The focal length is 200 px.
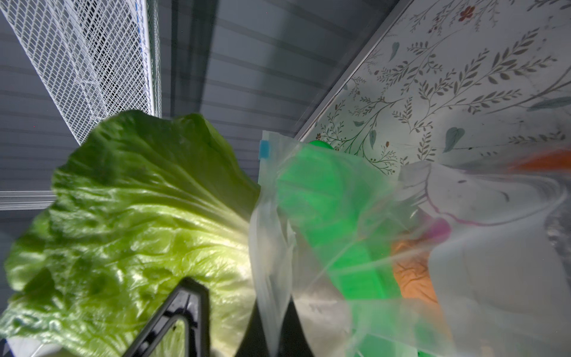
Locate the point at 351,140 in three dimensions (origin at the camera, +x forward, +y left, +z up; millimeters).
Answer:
(408, -154, 64)

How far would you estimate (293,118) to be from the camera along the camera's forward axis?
0.561m

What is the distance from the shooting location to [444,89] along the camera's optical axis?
0.266 m

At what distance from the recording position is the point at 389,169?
33.3cm

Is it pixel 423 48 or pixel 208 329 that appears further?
pixel 423 48

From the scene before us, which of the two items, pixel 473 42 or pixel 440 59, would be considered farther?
pixel 440 59

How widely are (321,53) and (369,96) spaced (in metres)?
0.129

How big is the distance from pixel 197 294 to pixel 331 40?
43.9 cm

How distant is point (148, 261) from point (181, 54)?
36.2 cm

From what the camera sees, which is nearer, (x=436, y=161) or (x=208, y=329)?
(x=208, y=329)

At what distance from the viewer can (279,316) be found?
2.70 inches

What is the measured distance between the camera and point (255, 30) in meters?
0.345

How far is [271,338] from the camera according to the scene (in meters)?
0.061

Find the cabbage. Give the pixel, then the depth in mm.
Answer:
(139, 222), 105 mm

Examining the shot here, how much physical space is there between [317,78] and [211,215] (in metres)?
0.438

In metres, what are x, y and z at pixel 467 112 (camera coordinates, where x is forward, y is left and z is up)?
(0.245, -0.235, 0.071)

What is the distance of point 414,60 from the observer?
30.1 centimetres

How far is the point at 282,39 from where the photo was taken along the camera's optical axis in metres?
0.366

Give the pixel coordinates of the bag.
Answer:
(339, 247)
